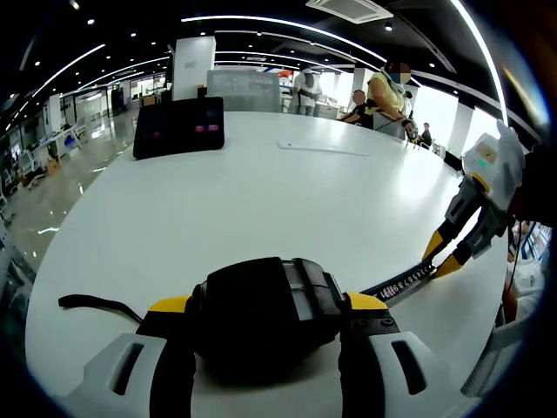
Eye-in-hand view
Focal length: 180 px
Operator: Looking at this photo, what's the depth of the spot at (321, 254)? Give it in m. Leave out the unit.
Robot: 0.201
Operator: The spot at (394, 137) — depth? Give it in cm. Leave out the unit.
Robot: 120.8
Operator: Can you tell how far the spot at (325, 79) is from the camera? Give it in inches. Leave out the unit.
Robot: 202.0
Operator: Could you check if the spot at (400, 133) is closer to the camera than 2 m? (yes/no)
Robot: yes
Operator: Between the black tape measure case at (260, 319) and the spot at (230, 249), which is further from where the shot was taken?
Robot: spot at (230, 249)
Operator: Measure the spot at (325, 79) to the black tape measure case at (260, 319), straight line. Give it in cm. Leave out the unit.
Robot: 717.4
